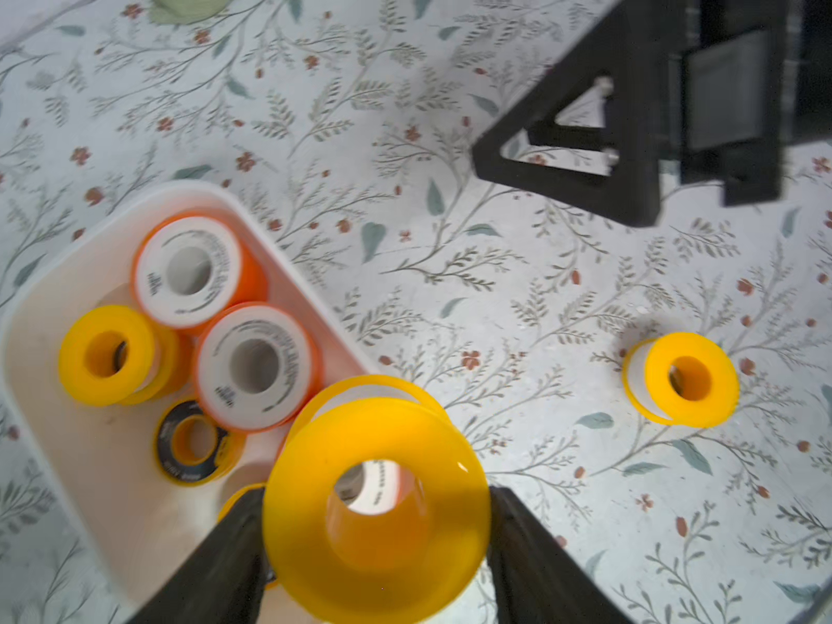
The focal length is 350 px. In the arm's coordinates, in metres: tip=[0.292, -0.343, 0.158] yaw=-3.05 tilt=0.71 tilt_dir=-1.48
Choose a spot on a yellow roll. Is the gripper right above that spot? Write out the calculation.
Yellow roll: pixel (679, 373)
Where the gripper would land: (387, 501)
Gap right in the picture ≈ 0.205 m
Gap up in the picture ≈ 0.042 m
Picture right, in the arm's axes = (cos(yaw), sin(yaw)) = (cos(-3.05), sin(-3.05)) = (-0.996, -0.091)
Picture up, in the arm's axes = (-sin(yaw), cos(yaw)) = (0.091, -0.996)
Move = gap right * picture right + gap up * picture up = 0.205 * (-0.996, -0.091) + 0.042 * (0.091, -0.996) = (-0.200, -0.060) m
Target = tip + move = (0.292, -0.343) + (-0.200, -0.060) = (0.092, -0.403) m
Distance to move = sqrt((-0.200)^2 + (-0.060)^2) = 0.209 m
Lined up (within 0.02 m)? 0.209 >= 0.02, so no
